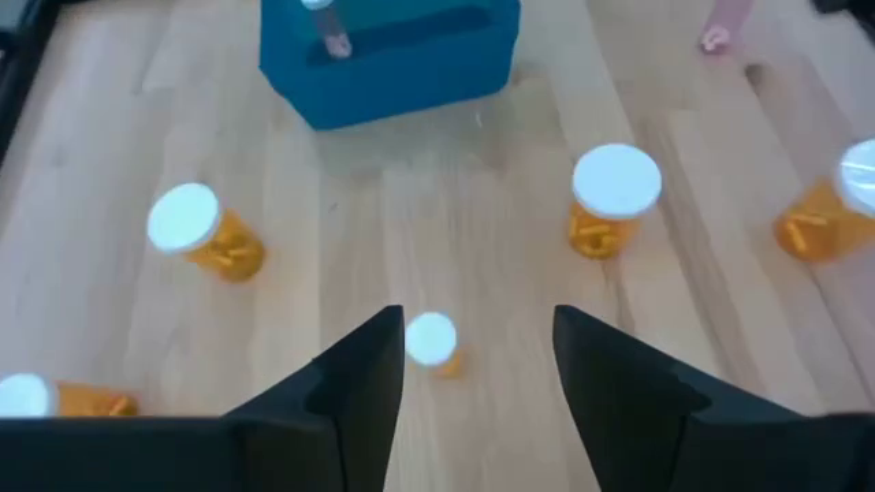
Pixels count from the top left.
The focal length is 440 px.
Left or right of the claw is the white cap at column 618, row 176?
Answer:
right
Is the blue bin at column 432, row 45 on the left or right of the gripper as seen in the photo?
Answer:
left
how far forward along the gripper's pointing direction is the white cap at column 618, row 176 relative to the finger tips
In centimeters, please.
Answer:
13.9 centimeters
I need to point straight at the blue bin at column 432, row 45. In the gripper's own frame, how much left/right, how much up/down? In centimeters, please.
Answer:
1.7 centimeters left, 8.4 centimeters up
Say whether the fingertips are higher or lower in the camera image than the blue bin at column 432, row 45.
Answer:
lower
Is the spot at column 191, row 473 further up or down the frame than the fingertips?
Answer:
down
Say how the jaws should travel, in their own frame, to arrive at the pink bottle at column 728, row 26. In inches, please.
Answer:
7.8 inches right, 3.9 inches up, 10.3 inches forward
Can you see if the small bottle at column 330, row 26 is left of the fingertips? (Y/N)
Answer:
Y
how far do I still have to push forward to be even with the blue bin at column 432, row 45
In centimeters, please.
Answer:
23.0 centimeters
